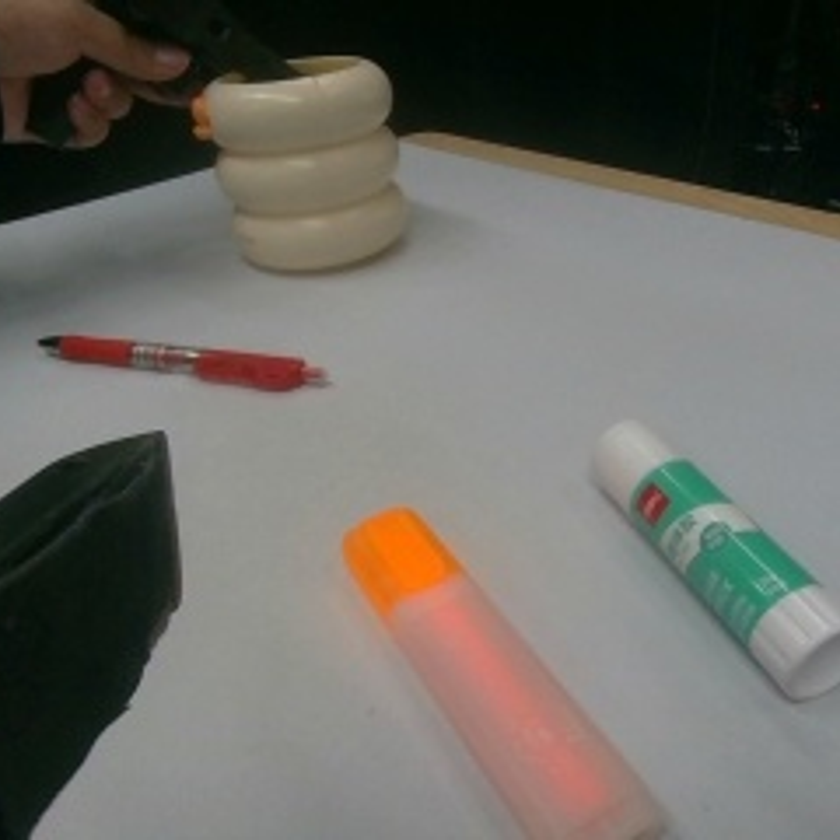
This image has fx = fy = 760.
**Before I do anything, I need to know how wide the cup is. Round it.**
4 inches

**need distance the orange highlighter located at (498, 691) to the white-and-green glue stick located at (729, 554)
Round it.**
3 inches

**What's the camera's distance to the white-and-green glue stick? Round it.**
8 inches

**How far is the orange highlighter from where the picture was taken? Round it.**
7 inches

